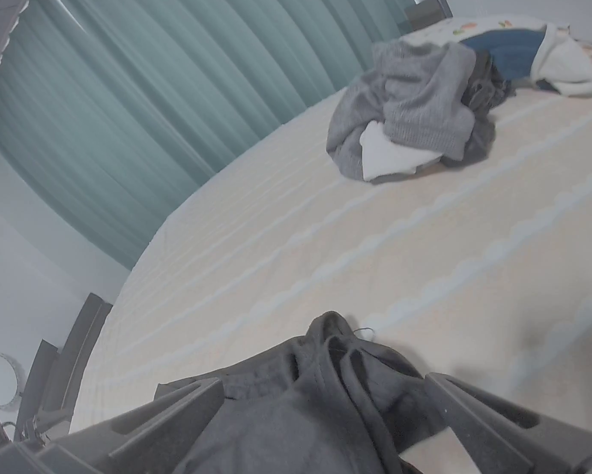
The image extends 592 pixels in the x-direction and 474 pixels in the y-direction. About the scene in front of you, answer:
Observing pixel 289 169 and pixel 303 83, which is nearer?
pixel 289 169

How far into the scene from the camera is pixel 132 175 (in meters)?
1.537

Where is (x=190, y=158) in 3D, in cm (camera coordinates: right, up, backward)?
(-74.0, 55.9, -148.7)

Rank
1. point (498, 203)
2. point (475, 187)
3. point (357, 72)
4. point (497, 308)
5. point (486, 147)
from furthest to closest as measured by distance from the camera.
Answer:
point (357, 72)
point (486, 147)
point (475, 187)
point (498, 203)
point (497, 308)

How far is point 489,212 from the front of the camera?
146 mm

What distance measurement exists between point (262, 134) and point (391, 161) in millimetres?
1342

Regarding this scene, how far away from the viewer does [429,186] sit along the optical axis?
0.208 metres

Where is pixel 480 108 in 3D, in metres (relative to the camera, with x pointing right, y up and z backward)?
(0.231, 0.178, -0.213)

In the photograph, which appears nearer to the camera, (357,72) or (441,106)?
(441,106)

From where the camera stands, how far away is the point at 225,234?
0.456 meters

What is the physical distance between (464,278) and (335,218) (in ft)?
0.528

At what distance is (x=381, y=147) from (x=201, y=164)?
1546mm

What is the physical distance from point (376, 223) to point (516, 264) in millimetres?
132

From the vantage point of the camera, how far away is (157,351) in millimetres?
321

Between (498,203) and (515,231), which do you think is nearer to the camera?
(515,231)

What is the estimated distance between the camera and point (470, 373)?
87 millimetres

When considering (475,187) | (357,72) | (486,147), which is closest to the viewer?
(475,187)

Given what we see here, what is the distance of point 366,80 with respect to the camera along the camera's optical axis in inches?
11.26

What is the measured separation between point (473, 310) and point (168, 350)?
1.292ft

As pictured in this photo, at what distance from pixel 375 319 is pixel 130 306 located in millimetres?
811

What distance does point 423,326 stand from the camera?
0.124 meters

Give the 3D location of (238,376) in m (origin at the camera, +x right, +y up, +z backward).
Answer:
(-0.055, -0.124, -0.175)

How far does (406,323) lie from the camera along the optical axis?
13.3cm
